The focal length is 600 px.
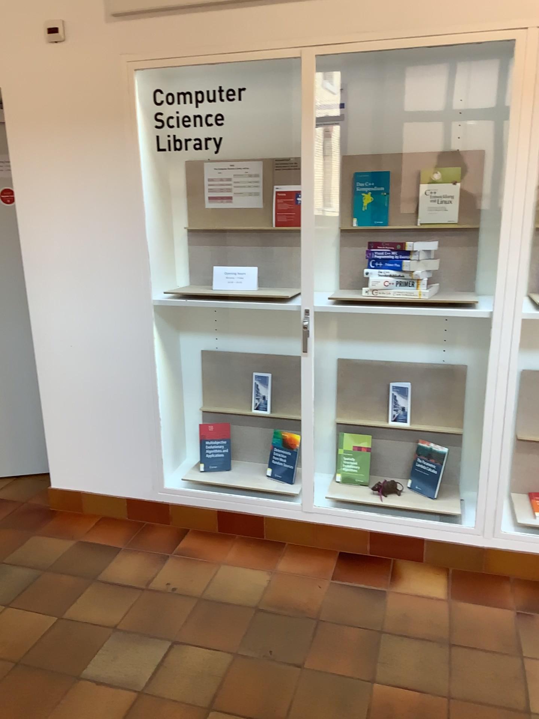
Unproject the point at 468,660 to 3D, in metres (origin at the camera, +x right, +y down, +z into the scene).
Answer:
(0.71, 1.09, 2.11)

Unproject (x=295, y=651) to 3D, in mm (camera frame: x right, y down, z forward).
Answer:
(95, 1084, 2158)

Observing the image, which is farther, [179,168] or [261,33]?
[179,168]

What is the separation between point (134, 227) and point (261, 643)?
5.88 feet

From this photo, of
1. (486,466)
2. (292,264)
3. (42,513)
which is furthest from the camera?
(42,513)

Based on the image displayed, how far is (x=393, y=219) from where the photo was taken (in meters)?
2.69

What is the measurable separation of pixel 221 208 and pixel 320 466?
134 centimetres

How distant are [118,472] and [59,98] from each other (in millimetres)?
1794

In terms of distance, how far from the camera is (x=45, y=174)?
2746 mm

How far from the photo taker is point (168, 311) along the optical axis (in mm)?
3055

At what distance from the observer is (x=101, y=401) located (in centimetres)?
298

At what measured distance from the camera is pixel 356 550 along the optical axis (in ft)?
9.06

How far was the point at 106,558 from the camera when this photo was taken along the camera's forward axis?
2732 mm

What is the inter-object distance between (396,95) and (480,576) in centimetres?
212

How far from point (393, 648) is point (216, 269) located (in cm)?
180

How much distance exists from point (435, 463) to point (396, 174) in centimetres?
137

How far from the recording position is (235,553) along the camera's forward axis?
109 inches

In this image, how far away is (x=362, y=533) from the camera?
2.74 meters

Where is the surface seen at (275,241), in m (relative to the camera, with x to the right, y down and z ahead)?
(0.03, -0.53, 2.88)

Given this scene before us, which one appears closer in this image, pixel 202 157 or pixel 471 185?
pixel 471 185

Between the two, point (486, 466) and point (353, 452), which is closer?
point (486, 466)

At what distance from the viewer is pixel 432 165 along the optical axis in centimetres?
260

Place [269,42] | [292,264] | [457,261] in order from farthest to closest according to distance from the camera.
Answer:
[292,264] > [457,261] > [269,42]
